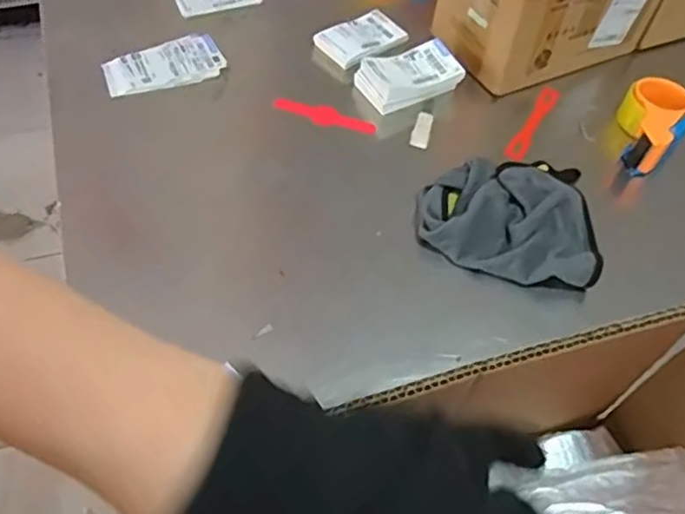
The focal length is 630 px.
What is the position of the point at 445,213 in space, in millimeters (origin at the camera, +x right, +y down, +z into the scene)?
(126, -55, 777)

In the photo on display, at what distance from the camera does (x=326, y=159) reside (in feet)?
2.901

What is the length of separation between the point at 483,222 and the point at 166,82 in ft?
1.599

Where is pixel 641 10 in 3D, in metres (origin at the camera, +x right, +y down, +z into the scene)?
(0.442, -0.366, 0.931)

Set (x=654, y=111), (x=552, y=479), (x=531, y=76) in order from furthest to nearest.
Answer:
(x=531, y=76) > (x=654, y=111) > (x=552, y=479)

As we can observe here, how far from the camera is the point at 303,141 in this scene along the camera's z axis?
0.870m

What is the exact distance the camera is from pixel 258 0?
3.340ft

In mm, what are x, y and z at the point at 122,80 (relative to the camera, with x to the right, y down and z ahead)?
(-312, -252, 886)

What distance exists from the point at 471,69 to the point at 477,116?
0.075 meters

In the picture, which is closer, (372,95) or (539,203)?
(539,203)

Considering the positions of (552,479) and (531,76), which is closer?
(552,479)

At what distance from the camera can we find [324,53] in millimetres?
959

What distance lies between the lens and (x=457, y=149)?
96.6 cm

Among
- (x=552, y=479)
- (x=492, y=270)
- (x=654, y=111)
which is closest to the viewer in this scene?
(x=552, y=479)

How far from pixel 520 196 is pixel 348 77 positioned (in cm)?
33.1

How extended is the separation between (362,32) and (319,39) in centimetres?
6.6

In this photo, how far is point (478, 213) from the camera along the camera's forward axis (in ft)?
2.497

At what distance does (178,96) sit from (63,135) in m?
0.162

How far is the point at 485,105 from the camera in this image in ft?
3.283

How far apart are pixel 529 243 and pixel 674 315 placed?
448mm

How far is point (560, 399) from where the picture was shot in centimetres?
37.9

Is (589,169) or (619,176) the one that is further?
(589,169)

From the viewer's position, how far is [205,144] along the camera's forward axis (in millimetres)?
854
